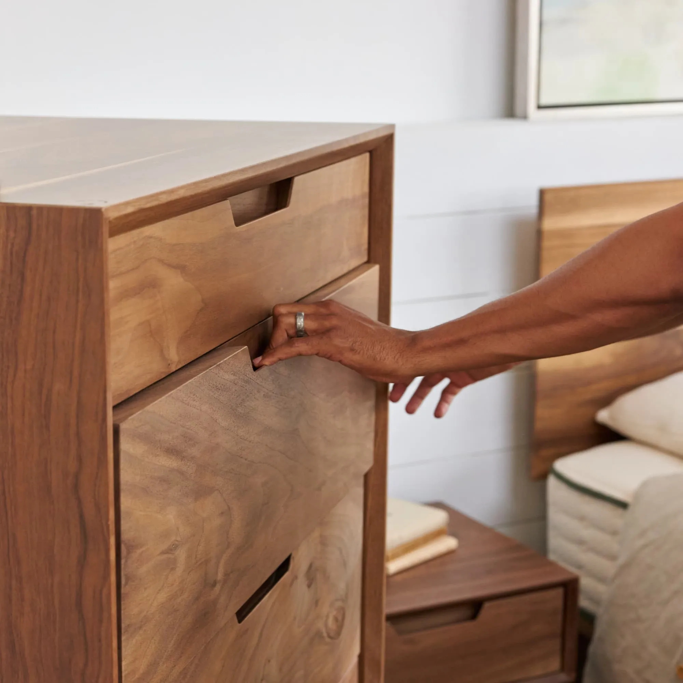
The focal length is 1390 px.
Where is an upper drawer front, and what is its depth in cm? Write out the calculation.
Location: (228, 270)
Edges: (111, 336), (367, 190)
Span in pixels = sqrt((367 - 111)^2 + (336 - 190)^2) = 295 px
Physical span: about 28.0 cm
Distance from the camera = focal length * physical span / span in pixels = 1390 * 28.0 / 295 = 131.9 cm
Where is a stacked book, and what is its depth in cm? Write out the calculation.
Location: (415, 534)
Edges: (386, 560), (444, 510)
Span in pixels = sqrt((444 - 386)^2 + (560 - 510)^2) = 77 px
Physical span: about 13.4 cm
Distance from the camera = focal length * physical span / span in pixels = 1390 * 13.4 / 77 = 241.9 cm
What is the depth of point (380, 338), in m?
1.53
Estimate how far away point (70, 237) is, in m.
1.10
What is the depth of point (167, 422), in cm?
121.2
